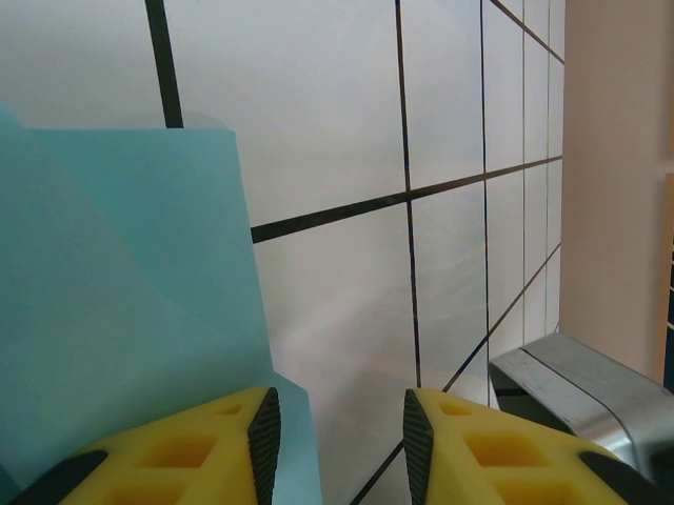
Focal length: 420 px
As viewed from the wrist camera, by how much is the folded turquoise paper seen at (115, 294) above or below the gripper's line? Up by 33 mm.
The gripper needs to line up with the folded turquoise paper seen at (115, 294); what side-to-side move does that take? Left by 41 mm.
